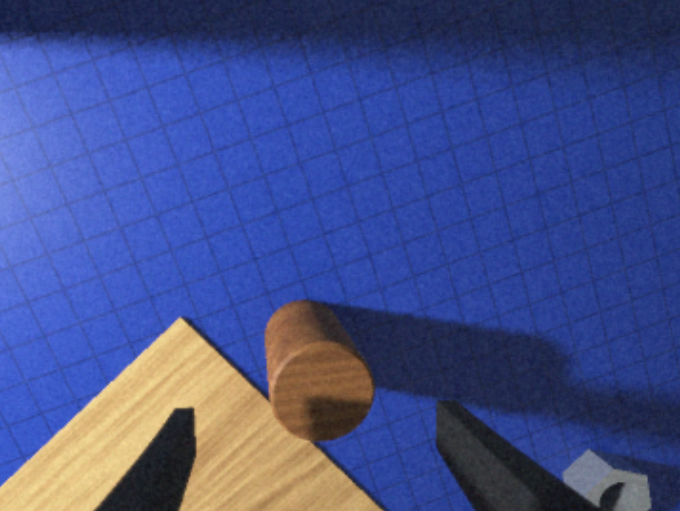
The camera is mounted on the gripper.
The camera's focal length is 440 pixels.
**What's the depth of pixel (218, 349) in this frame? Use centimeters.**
20.0 centimeters

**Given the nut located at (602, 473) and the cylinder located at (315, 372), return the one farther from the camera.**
The nut

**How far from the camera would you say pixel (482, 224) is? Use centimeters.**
21.6 centimeters

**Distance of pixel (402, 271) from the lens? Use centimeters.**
21.2 centimeters

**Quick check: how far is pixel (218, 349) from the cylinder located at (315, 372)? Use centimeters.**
7.1 centimeters

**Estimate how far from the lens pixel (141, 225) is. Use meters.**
0.185 meters

